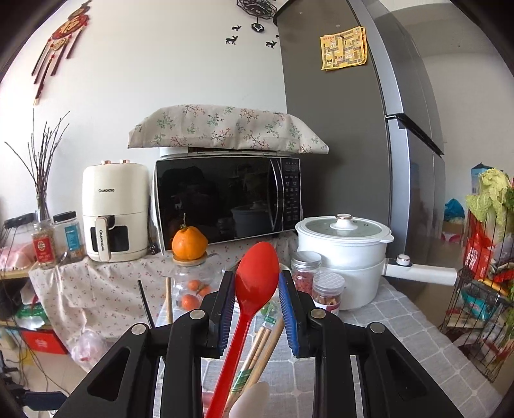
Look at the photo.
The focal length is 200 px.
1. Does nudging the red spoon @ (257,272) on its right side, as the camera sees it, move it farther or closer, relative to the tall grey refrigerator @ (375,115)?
farther
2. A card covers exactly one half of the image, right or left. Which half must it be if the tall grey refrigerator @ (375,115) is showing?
left
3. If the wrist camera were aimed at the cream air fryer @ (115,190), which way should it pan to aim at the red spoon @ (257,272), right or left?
right
